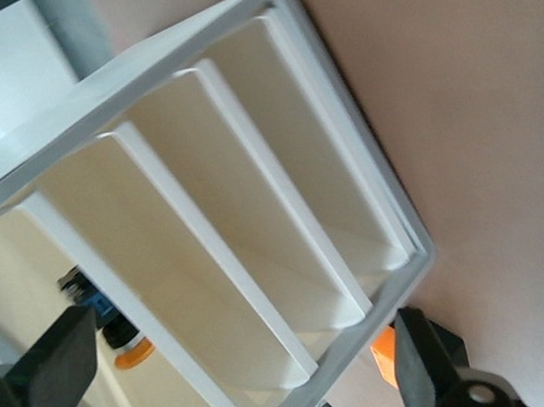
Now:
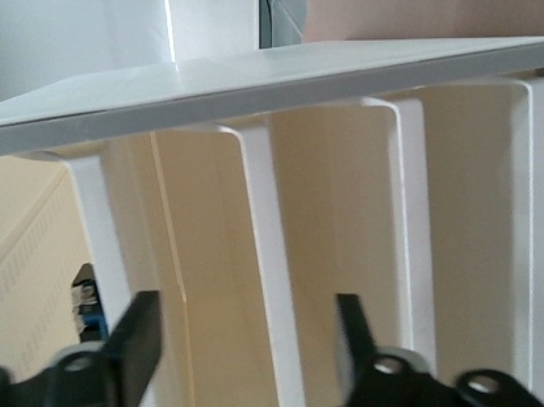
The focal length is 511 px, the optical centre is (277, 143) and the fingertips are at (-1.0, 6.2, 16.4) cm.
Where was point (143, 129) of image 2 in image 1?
[50, 163]
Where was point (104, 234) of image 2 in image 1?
[74, 243]
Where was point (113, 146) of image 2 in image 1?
[40, 181]
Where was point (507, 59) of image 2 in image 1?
[245, 7]
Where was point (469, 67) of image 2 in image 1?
[227, 22]
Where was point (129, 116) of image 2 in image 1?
[37, 160]
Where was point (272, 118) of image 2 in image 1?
[127, 114]
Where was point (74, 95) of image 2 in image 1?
out of view
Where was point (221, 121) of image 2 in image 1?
[97, 132]
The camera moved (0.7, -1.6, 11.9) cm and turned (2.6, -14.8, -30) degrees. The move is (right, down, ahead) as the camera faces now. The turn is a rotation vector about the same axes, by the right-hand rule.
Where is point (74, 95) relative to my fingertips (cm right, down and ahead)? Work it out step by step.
In image 1: out of view, so can't triangulate
Depth: about 26.3 cm
Right of the camera = (x - centre x) * depth / focal length = (74 - 277) * 26.3 / 511 = -10.4 cm
Down from the camera = (y - centre y) * depth / focal length = (95 - 143) * 26.3 / 511 = -2.5 cm
Offset = (right, down, depth) - fingertips = (-10.4, -2.5, 26.3) - (-1.0, 6.2, 16.4) = (-9.4, -8.7, 9.9) cm
Between the fingers? no
